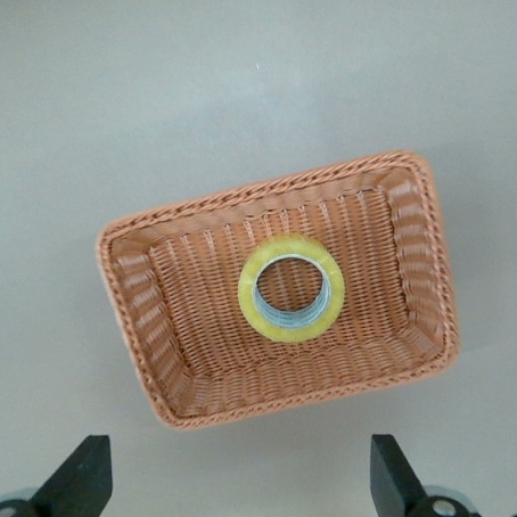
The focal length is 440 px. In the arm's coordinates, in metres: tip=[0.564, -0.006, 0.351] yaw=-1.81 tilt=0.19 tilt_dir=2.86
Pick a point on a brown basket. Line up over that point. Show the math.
Brown basket: at (171, 261)
Where the gripper would land: (261, 259)
Offset right in the picture ≈ -0.104 m
Offset up in the picture ≈ -0.011 m
Picture right, in the arm's axes = (cos(yaw), sin(yaw)) = (cos(-1.81), sin(-1.81)) = (-0.237, -0.972)
Picture up, in the arm's axes = (-sin(yaw), cos(yaw)) = (0.972, -0.237)
Move = offset right × picture right + offset up × picture up = -0.104 × (-0.237, -0.972) + (-0.011) × (0.972, -0.237) = (0.014, 0.104) m
Goal = tip + move = (0.564, -0.006) + (0.014, 0.104) = (0.578, 0.098) m
Length of the move = √(0.014² + 0.104²) = 0.105 m
Lined up before moving (within 0.02 m)? 0.105 ≥ 0.02, so no
